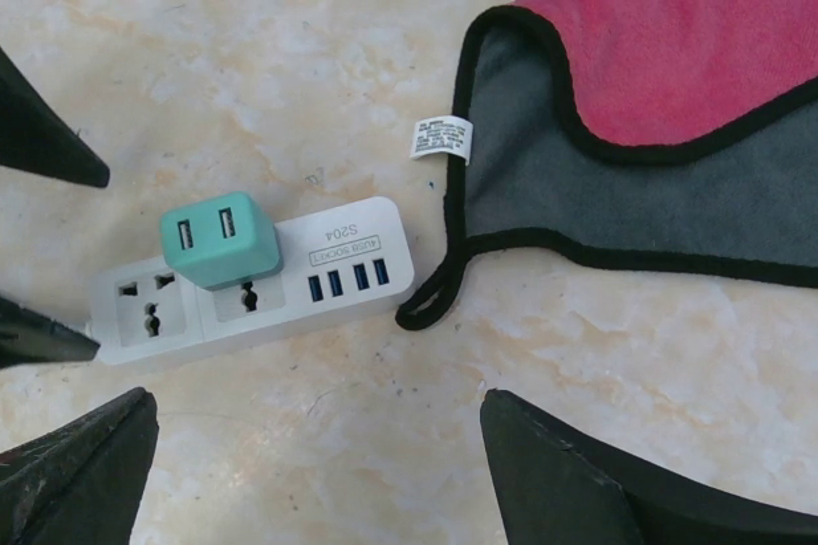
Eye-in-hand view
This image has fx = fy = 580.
Q: After going 0.3 metres forward, am I still short of the socket located at column 342, row 281?
a: Yes
b: No
A: b: No
Q: I need to line up with the teal plug located at column 218, row 232. How far sideways?
a: 0.043 metres left
b: 0.043 metres right
A: a: 0.043 metres left
Q: How far should you strafe to line up with the socket located at column 342, row 281 in m?
A: 0.007 metres right
